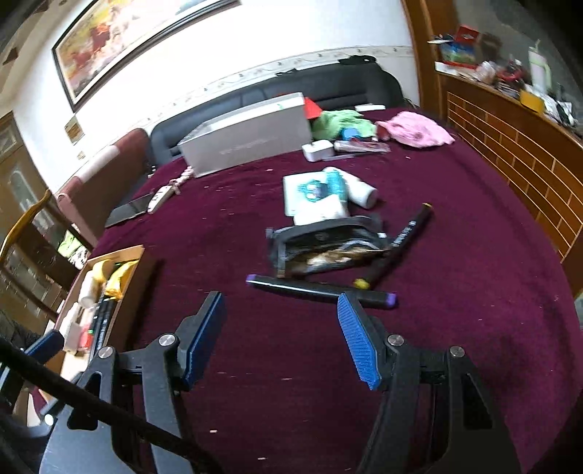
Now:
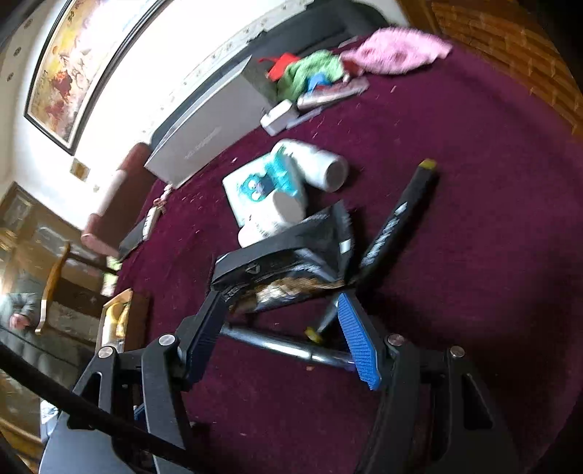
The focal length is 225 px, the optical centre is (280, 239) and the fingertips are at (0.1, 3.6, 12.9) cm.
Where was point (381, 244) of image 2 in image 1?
[398, 242]
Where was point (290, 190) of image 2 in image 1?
[341, 199]
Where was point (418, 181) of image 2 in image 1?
[422, 213]
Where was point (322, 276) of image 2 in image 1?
[372, 247]
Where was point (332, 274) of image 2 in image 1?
[378, 247]
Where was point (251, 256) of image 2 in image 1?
[321, 227]
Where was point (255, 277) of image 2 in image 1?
[317, 244]
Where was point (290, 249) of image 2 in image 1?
[352, 226]
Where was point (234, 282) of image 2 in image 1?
[301, 244]
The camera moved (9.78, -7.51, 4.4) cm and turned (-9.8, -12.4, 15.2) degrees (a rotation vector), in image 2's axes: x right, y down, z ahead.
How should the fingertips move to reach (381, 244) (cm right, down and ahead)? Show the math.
In image 1: (398, 242)
Lens distortion: too large to triangulate
Depth by eye ≈ 12.8 cm
Right of the camera ≈ 6.2 cm
Down from the camera ≈ 0.3 cm
From the fingertips = (right, down, depth) - fingertips = (6.2, 0.3, 12.8) - (0.1, 3.6, 12.9) = (6.1, -3.3, -0.1) cm
Is that point where the fingertips would close? no
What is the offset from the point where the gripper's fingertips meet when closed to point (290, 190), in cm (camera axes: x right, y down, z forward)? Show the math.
In image 1: (341, 199)
Lens distortion: small
With the camera's turn undone = (341, 199) rotated by (9.8, 12.4, -15.2) degrees = (382, 128)
Shift in x = 382 - 290 = 92 px
Pixels from centre = 382 - 280 = 102 px
Depth = (focal length * move right - pixels from centre * move ahead) / shift = (225 * 9.78 - 102 * 4.4) / 92 = (2200.5 - 448.8) / 92 = 1751.7 / 92 = 19.0 cm
Right of the camera = (x - centre x) * depth / focal length = (290 - 280) * 19.0 / 225 = 0.8 cm
Down from the camera = (y - centre y) * depth / focal length = (190 - 239) * 19.0 / 225 = -4.1 cm
From the fingertips = (right, down, depth) - fingertips = (0.8, -4.1, 19.0) - (0.1, 3.6, 12.9) = (0.7, -7.7, 6.1) cm
Is that point where the fingertips would close? no
